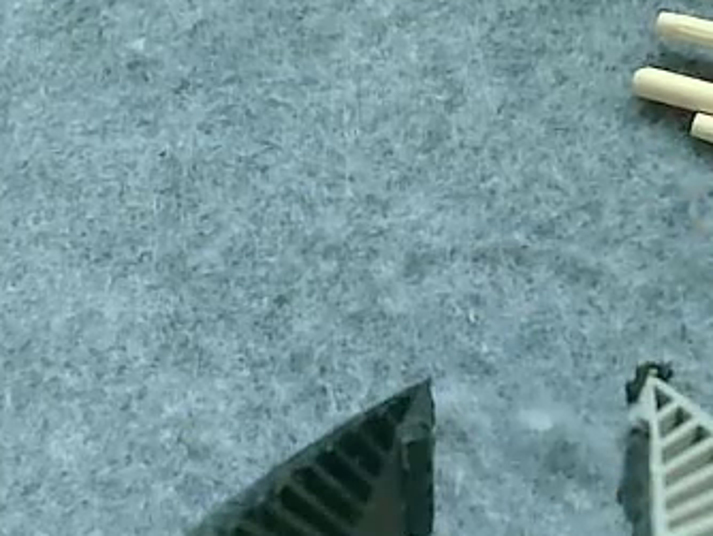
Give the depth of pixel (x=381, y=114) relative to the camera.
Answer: approx. 19.2 cm
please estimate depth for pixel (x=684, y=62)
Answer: approx. 17.3 cm
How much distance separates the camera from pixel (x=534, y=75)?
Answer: approx. 18.3 cm
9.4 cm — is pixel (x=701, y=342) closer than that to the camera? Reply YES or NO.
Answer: NO
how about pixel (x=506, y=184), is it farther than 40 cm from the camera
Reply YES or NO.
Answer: NO
